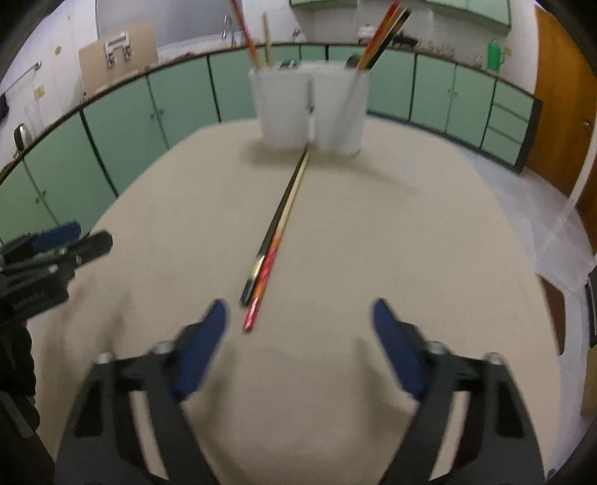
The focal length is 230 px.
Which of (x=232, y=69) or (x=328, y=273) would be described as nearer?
(x=328, y=273)

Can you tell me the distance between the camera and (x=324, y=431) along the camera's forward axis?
0.317 feet

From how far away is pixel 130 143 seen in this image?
990 millimetres

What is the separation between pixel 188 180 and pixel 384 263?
26.9cm

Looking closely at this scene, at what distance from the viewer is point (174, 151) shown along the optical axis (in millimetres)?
373

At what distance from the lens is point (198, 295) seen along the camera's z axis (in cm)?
16.3

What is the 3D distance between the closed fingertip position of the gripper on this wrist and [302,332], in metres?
0.024

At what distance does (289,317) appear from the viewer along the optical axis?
0.489 feet

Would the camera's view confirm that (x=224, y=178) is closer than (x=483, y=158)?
Yes

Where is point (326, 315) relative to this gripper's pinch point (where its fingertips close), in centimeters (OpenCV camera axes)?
(1.7, 1.2, 1.9)

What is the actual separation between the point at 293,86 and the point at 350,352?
280mm

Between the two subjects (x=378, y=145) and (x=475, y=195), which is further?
(x=378, y=145)

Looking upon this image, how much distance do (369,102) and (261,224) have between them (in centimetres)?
234.7

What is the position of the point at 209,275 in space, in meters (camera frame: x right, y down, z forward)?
(-0.074, 0.025, 0.175)

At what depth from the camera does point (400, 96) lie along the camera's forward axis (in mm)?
1665

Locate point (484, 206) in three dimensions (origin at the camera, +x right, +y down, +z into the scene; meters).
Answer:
(0.234, -0.047, 0.216)

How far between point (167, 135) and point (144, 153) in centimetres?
19.1

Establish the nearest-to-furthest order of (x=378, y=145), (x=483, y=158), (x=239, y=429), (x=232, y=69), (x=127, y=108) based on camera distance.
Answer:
(x=239, y=429) → (x=378, y=145) → (x=127, y=108) → (x=232, y=69) → (x=483, y=158)

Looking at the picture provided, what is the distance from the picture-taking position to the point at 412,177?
257mm

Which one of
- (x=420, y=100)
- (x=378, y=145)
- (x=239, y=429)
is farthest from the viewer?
(x=420, y=100)

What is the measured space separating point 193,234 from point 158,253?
0.042m

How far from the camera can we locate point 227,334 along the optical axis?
14.2 centimetres

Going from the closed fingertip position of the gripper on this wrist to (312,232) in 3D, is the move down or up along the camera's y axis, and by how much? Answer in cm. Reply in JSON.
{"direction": "up", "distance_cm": 4.6}

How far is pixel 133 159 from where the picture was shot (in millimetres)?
1060

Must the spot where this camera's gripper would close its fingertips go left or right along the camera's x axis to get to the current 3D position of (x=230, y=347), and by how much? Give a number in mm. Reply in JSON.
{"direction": "left", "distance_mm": 47}

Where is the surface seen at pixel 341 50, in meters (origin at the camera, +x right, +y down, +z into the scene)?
(0.417, -1.956, 1.658)

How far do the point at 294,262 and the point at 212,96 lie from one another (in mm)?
1610
